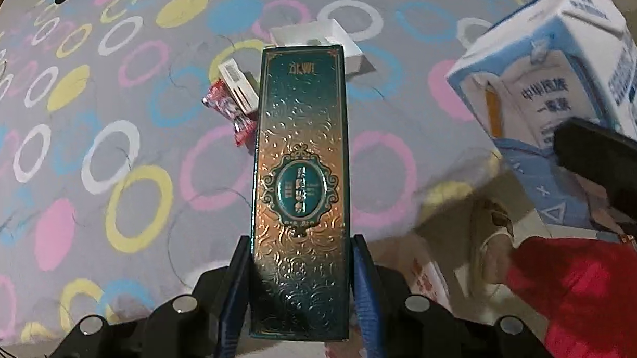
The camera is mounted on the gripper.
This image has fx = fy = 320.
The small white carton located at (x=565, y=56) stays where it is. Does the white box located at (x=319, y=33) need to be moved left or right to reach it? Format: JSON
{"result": "right"}
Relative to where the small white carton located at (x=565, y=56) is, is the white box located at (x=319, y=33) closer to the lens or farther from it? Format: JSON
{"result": "farther"}
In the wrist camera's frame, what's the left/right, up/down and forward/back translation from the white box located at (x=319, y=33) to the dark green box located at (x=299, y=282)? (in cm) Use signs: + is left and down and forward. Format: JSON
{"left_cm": 2.7, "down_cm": 23.5, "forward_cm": -34.2}
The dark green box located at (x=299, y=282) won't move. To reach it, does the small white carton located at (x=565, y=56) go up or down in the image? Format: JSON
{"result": "down"}
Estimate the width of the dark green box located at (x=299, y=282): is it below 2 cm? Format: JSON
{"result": false}
